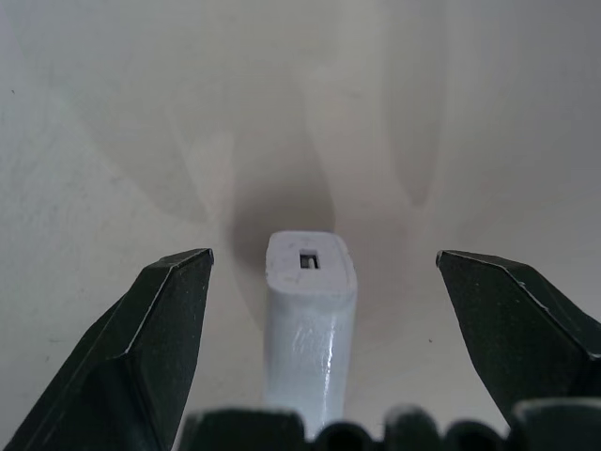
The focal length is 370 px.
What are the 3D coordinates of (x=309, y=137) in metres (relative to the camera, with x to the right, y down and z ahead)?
(0.004, -0.027, 0.113)

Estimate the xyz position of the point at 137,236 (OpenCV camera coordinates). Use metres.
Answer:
(-0.051, 0.004, 0.120)

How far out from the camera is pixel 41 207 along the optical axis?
114 mm

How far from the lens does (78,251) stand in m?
0.12

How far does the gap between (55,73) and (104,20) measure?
0.067 ft

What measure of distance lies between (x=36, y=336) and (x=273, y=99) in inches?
4.62

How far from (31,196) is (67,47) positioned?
0.150ft

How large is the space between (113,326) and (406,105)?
0.10 metres

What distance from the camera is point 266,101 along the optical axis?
0.357 feet

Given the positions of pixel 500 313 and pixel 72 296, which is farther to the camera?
pixel 72 296

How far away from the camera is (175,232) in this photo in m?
0.12

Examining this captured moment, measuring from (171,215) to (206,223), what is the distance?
0.037ft

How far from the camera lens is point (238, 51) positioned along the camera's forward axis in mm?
104

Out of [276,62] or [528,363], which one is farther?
[276,62]

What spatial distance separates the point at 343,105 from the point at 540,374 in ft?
0.27

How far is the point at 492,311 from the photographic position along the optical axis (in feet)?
0.26

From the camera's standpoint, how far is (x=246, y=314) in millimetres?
129

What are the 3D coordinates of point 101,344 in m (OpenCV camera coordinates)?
(-0.032, 0.020, 0.061)

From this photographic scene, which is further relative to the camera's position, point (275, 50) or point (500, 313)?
point (275, 50)

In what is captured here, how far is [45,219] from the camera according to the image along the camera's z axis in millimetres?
116

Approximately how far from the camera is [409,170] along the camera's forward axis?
11.8 cm
